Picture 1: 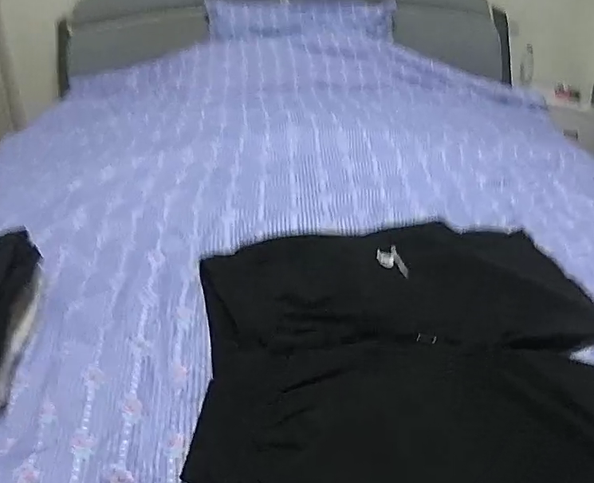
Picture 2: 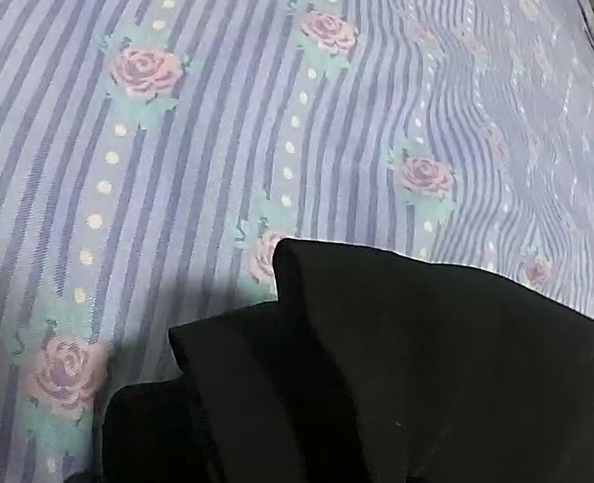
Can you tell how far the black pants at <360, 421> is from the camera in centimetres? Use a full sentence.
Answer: The range from the camera to the black pants at <360, 421> is 8.5 centimeters.
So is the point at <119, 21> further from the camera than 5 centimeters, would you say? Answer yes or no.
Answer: Yes
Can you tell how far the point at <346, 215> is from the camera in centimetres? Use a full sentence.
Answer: The point at <346, 215> lies at roughly 14.5 centimeters from the camera.
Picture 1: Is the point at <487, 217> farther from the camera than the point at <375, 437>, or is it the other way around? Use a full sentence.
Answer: From the camera's viewpoint, the farther of the point at <487, 217> and the point at <375, 437> is the point at <487, 217>.
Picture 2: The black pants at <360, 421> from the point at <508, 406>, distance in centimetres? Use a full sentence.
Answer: Going straight from the black pants at <360, 421> to the point at <508, 406> covers 8.4 centimeters.
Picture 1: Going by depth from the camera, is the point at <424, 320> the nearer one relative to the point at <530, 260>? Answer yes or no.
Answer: Yes
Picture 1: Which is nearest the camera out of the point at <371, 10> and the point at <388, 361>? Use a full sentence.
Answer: Of the point at <388, 361> and the point at <371, 10>, the one nearer the lens is the point at <388, 361>.
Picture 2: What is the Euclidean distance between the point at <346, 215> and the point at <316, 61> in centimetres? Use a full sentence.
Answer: Taking depth into account, the point at <346, 215> and the point at <316, 61> are 5.6 centimeters apart.
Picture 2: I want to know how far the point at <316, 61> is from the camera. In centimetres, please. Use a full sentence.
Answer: The picture puts the point at <316, 61> at a depth of 15.8 centimeters.
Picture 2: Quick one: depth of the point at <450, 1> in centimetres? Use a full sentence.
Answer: Looking through the camera, the point at <450, 1> is about 25.8 centimeters away.
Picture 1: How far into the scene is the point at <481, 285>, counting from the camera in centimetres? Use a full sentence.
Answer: The point at <481, 285> appears at a camera distance of 61.8 centimeters.
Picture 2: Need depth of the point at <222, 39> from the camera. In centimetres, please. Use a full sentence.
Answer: The picture puts the point at <222, 39> at a depth of 13.7 centimeters.
